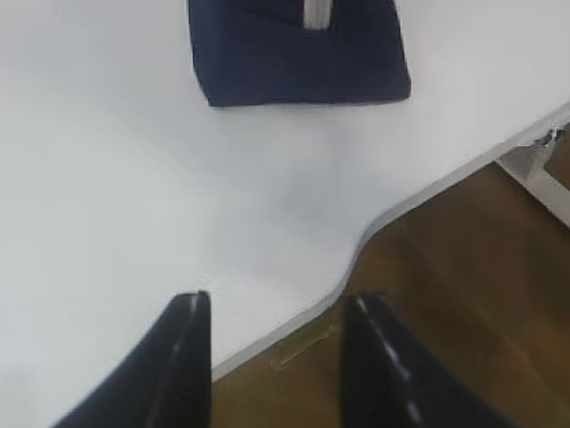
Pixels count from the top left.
which is deeper the point at (144, 47) or the bag at pixel (291, 10)
Tell me briefly. -> The point at (144, 47) is more distant.
Which one is less deep in the scene, the point at (182, 123) or the point at (443, 291)? Tell me briefly. -> The point at (182, 123) is the nearer one.
How far from the camera would you say the point at (453, 104) is, in centimetres? Tell me briefly. -> Close to 45.7 cm.
how far away is the point at (421, 166) from the camera in this shot
(Unit: centimetres) Tell me briefly. -> Its depth is about 42.7 cm.
